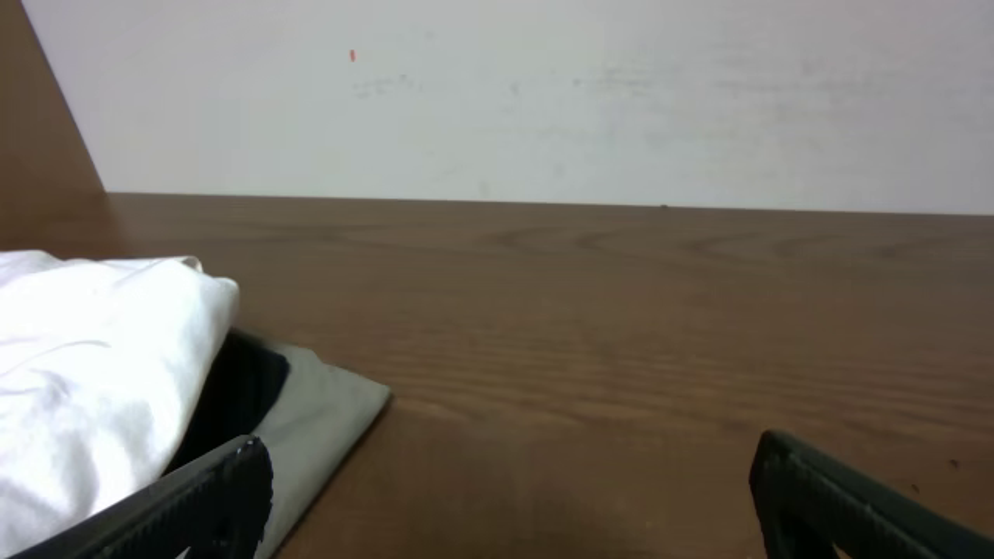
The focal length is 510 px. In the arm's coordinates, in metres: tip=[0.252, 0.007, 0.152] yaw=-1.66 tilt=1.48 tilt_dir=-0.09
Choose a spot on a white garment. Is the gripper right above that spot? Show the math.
White garment: at (93, 387)
Where the gripper would land: below the picture
Error right in the picture ≈ -0.165 m
Error up in the picture ≈ 0.088 m
Picture right, in the arm's axes = (cos(yaw), sin(yaw)) = (cos(-1.66), sin(-1.66)) = (-0.089, -0.996)
Picture up, in the arm's axes = (-sin(yaw), cos(yaw)) = (0.996, -0.089)
Move = error right · picture right + error up · picture up = -0.165 · (-0.089, -0.996) + 0.088 · (0.996, -0.089) = (0.102, 0.157) m
Target = tip + move = (0.252, 0.007) + (0.102, 0.157) = (0.354, 0.164) m
Distance to move = √(0.102² + 0.157²) = 0.187 m
Lined up (within 0.02 m)? 0.187 ≥ 0.02, so no
